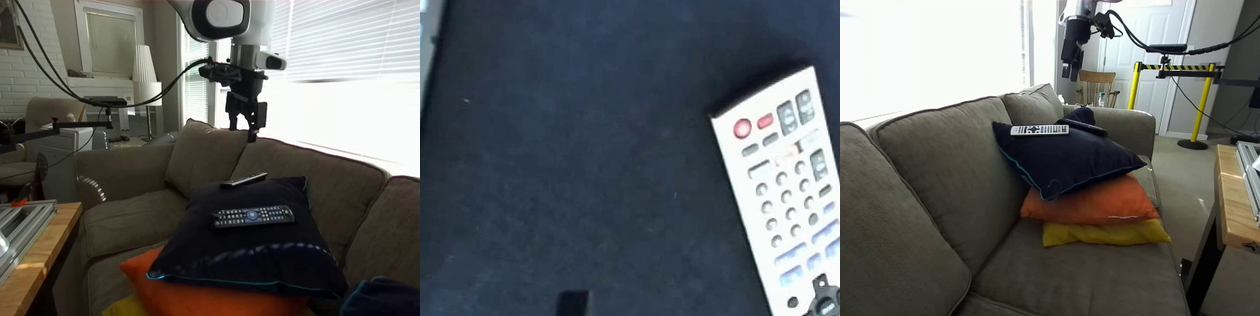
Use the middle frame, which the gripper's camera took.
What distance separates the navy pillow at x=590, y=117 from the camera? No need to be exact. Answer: 32 centimeters
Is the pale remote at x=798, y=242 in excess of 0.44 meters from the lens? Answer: no
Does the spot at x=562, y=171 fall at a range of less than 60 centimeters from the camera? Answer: yes
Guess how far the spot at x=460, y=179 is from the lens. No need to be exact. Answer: 32 centimeters
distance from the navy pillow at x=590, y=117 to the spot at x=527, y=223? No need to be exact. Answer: 6 centimeters
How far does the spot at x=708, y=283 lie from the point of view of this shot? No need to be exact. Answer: 34 centimeters
